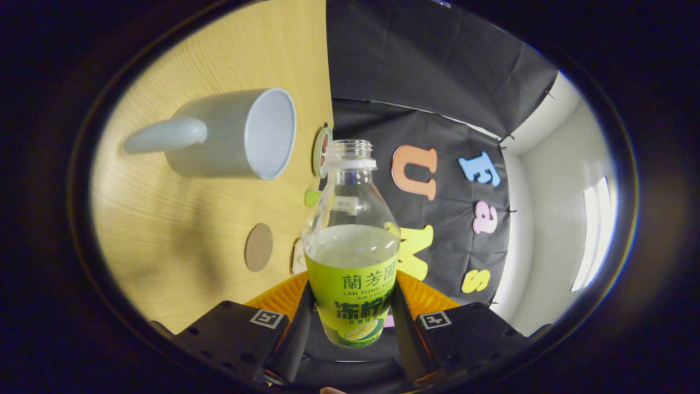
<question>How far into the scene is point [293, 88], counting from the camera? No need to be exact.</question>
<answer>roughly 321mm</answer>
<question>For point [348, 162] and point [440, 105], whose distance to the camera is larger?</question>
<answer>point [440, 105]</answer>
<question>In this picture, how far from the camera is point [400, 280]? No need to be exact.</question>
<answer>roughly 113mm</answer>
<question>Camera-wise, point [371, 260] or point [436, 132], which is closer?</question>
<answer>point [371, 260]</answer>
